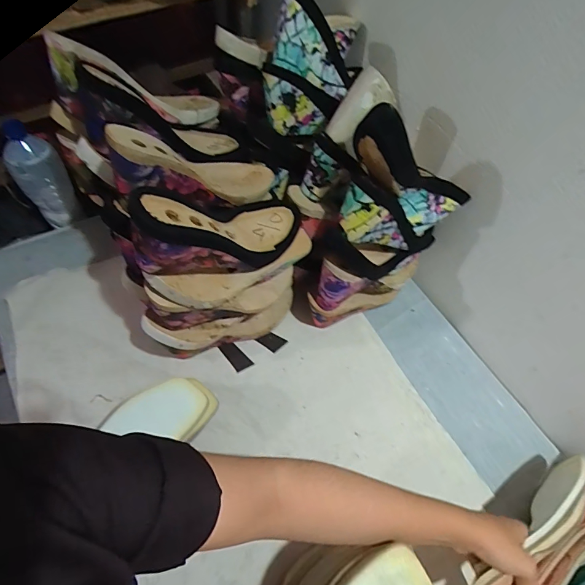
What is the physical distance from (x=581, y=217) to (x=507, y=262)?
12.7cm

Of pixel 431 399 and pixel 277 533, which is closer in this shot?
pixel 277 533

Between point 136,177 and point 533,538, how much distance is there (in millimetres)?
567

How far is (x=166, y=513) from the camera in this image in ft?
0.88

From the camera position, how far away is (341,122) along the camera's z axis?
1.583 ft

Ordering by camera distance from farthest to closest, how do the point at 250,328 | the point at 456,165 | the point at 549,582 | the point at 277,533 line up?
the point at 250,328 → the point at 456,165 → the point at 549,582 → the point at 277,533

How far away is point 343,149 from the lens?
0.51 metres

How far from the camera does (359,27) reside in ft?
1.92

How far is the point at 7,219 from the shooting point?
0.84m

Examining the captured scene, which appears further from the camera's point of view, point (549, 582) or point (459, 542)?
point (549, 582)

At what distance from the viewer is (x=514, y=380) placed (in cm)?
64.2

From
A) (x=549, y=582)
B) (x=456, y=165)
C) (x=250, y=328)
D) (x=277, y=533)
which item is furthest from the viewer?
(x=250, y=328)

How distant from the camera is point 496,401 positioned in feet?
2.12

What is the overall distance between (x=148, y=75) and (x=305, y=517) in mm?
818

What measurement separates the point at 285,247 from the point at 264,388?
0.24 metres

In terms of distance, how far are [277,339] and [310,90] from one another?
38.0 centimetres

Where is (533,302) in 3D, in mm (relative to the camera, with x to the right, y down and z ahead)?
(347, 15, 566)

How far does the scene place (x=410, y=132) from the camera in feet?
2.04

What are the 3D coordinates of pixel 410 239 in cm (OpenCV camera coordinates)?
(17.5, -7.8, 58.2)

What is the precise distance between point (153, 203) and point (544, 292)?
517 millimetres

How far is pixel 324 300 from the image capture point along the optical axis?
1.946 ft

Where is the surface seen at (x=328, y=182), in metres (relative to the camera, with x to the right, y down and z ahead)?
(0.049, -0.149, 0.535)
